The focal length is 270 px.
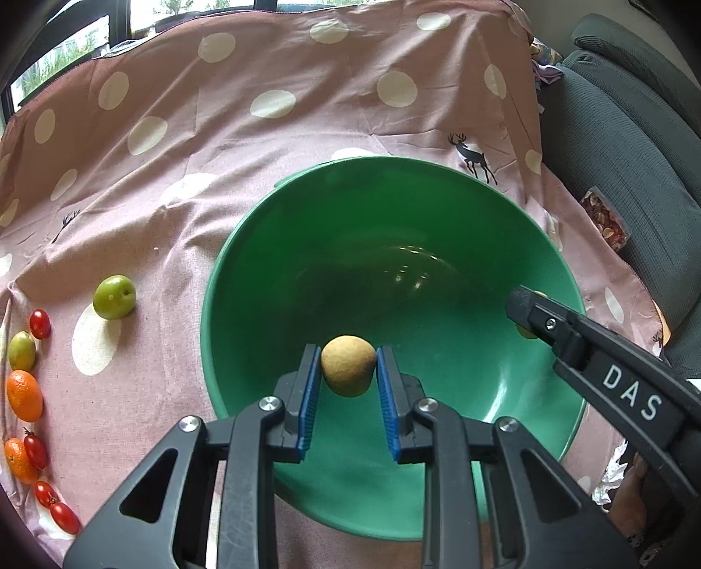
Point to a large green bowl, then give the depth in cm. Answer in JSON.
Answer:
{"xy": [280, 244], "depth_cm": 15.5}

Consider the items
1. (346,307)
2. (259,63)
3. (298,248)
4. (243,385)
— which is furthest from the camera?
(259,63)

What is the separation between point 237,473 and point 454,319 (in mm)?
178

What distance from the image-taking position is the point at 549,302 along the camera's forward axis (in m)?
0.095

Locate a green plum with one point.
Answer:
(114, 296)

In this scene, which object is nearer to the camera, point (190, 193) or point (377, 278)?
point (377, 278)

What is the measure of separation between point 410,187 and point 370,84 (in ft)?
1.003

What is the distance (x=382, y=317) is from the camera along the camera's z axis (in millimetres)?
191

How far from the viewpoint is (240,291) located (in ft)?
0.421

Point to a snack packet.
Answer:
(606,218)

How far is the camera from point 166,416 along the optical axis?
12.4cm

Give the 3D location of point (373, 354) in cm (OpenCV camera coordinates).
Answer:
(1.0, 3.0, 11.5)

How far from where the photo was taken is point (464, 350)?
18.0 centimetres

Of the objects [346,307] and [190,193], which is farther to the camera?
[190,193]

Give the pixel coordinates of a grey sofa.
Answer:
(621, 145)

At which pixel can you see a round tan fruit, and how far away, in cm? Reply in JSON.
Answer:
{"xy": [348, 365], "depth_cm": 10.8}

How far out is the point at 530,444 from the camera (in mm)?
54

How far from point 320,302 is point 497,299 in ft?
0.431

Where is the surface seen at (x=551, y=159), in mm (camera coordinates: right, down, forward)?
(417, -265, 396)

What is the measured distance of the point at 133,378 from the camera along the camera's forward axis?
0.451 ft

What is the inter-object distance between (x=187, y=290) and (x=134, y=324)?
0.225 ft

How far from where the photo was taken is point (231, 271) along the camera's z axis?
0.120m
